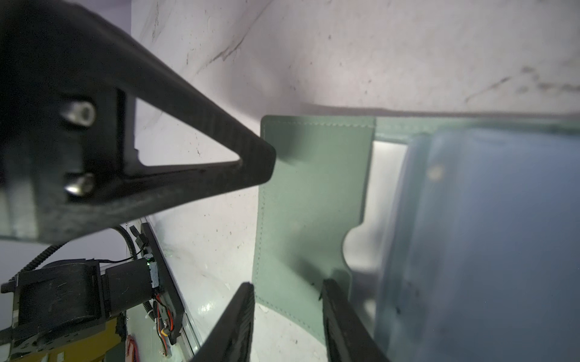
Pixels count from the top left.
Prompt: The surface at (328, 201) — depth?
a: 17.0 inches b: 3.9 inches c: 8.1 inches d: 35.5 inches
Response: b: 3.9 inches

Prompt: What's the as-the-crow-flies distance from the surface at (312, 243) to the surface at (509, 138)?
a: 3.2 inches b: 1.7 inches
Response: a: 3.2 inches

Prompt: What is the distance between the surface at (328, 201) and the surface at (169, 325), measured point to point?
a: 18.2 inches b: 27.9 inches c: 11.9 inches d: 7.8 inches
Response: c: 11.9 inches

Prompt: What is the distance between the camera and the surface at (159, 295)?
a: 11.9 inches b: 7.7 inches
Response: a: 11.9 inches

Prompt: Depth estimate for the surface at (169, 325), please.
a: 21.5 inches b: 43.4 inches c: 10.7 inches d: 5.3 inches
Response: c: 10.7 inches

